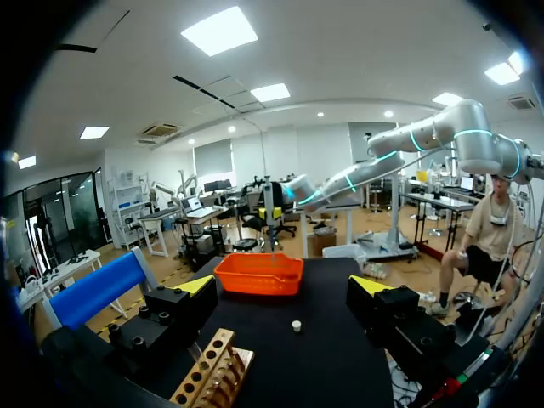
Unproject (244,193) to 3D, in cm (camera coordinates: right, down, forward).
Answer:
(-56.7, -29.7, 275.7)

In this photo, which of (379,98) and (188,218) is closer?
(188,218)

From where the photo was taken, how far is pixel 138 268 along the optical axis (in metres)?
0.30

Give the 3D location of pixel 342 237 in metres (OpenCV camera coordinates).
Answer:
(1.014, 0.415, 2.857)

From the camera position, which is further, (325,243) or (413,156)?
(413,156)

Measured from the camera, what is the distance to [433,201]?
1.59 meters

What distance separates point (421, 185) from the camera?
11.865 feet

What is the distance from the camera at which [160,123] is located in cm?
284.2

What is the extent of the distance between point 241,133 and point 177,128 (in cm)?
205.4

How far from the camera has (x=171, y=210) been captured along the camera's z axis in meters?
3.04

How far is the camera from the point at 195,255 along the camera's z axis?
2.42 m

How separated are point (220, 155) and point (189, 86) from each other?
3778 millimetres

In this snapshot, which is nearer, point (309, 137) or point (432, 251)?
point (432, 251)

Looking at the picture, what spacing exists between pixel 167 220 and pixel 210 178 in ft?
7.06

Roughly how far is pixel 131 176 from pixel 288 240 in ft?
13.69

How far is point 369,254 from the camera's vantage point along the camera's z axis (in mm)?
1978

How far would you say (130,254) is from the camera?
29.0cm
